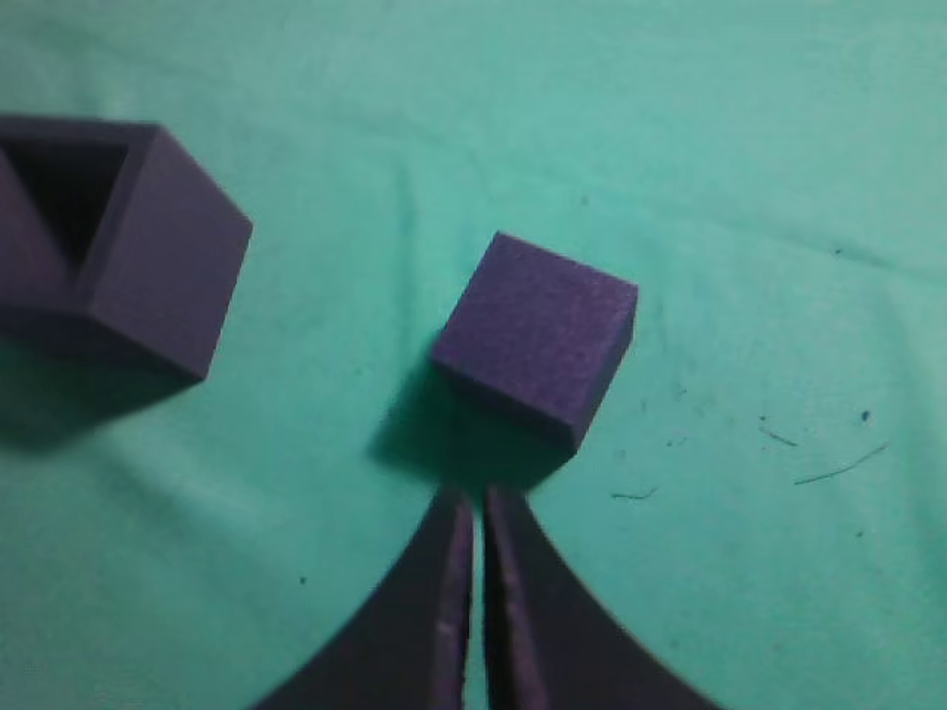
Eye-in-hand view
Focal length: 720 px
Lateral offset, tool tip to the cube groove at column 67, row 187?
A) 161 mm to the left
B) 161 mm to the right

A

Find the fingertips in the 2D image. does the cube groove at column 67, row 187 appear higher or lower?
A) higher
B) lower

A

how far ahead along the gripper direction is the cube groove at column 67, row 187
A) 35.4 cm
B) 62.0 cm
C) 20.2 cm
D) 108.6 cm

C

